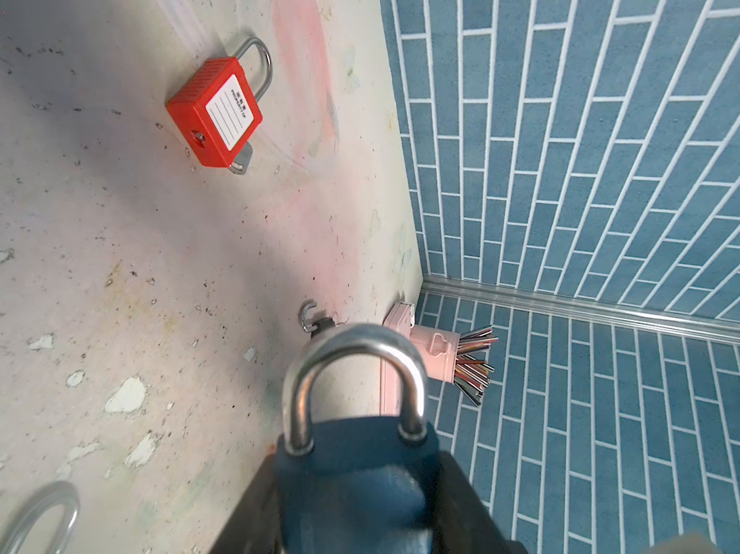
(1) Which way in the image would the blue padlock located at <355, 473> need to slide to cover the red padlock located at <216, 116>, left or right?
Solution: left
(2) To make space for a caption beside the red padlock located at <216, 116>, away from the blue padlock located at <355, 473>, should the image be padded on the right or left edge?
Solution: left
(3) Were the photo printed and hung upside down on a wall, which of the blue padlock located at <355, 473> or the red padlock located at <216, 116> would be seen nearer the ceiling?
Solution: the blue padlock
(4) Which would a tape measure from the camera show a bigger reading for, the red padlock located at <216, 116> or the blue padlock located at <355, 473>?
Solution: the red padlock
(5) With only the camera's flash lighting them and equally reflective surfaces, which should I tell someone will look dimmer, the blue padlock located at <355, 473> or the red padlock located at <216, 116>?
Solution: the red padlock
